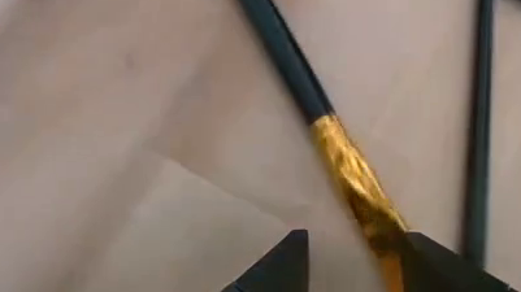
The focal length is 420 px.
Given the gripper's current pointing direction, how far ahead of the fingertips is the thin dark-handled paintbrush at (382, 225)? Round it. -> 0.01 meters
